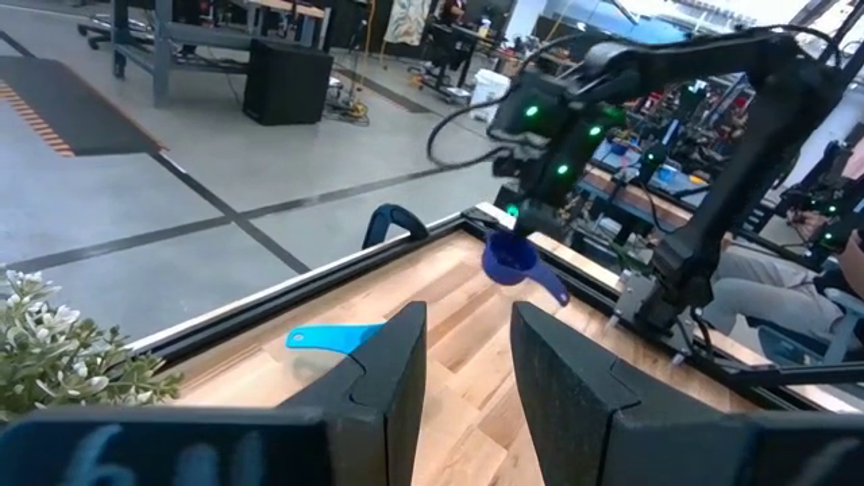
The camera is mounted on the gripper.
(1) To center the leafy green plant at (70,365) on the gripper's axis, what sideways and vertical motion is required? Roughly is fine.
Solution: Go 13 centimeters to the left and 3 centimeters down.
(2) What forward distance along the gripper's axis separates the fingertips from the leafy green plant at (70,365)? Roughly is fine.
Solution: Close to 3 centimeters.
